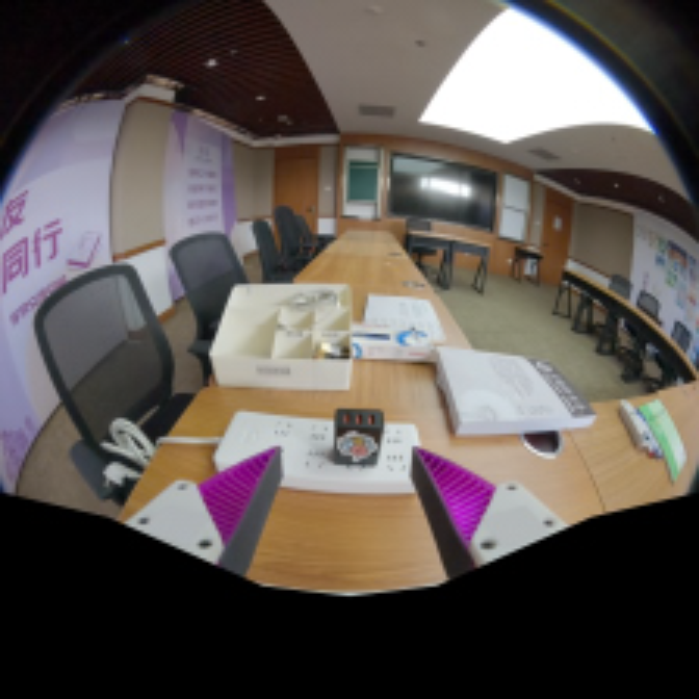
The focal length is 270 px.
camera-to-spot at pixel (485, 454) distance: 0.3 m
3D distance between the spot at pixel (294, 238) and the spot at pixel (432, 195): 3.8 m
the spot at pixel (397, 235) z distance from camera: 5.1 m
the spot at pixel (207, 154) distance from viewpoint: 2.6 m
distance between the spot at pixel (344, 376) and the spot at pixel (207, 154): 4.0 m
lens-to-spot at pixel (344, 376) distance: 0.4 m
